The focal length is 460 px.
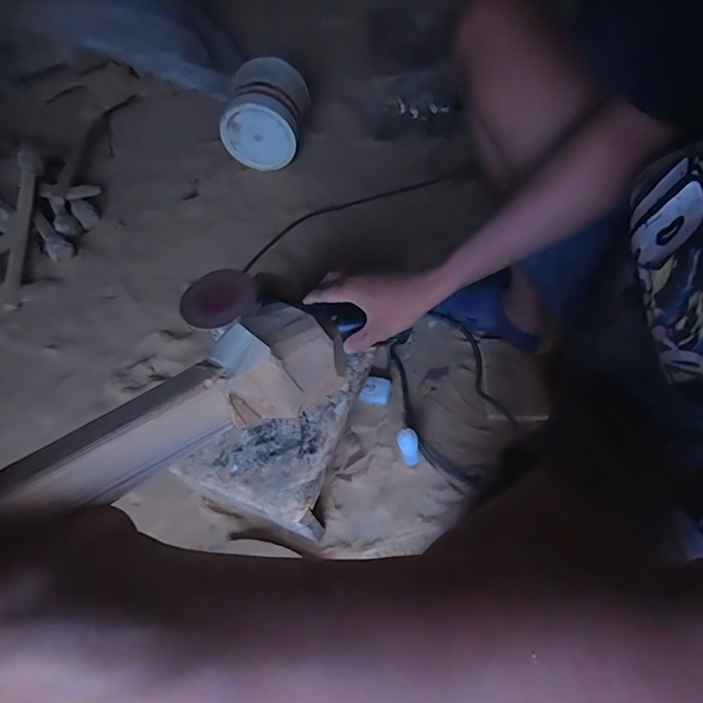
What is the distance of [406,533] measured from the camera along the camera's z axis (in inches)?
25.21

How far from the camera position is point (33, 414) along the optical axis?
76.7cm

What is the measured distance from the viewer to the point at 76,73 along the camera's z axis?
1.209 meters

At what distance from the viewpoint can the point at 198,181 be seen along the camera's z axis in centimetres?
112.5

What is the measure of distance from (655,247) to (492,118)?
0.974 ft

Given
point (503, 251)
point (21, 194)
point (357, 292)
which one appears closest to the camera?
point (503, 251)

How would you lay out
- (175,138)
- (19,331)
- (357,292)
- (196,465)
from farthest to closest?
(175,138) → (19,331) → (196,465) → (357,292)

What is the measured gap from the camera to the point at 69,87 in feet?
4.046

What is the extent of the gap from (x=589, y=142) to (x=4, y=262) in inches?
42.69

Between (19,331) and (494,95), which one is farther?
(19,331)

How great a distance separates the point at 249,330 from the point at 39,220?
1.048 meters

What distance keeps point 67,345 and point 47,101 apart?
2.635 ft

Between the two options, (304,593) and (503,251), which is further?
(503,251)

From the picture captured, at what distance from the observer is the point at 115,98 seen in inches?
50.30

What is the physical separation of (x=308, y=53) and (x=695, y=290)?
1.534 meters

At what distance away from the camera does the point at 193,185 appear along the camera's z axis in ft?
3.688

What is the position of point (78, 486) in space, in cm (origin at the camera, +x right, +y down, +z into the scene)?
(-9.6, 4.8, 16.4)

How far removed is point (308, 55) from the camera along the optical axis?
57.27 inches

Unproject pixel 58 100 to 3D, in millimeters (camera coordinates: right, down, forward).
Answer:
(-792, -677, 1249)

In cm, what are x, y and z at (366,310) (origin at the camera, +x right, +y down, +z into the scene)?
(1.7, -4.6, 52.3)

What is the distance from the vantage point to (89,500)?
6.55 inches

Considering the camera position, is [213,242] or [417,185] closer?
[213,242]

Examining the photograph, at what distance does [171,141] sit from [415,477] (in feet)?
3.382
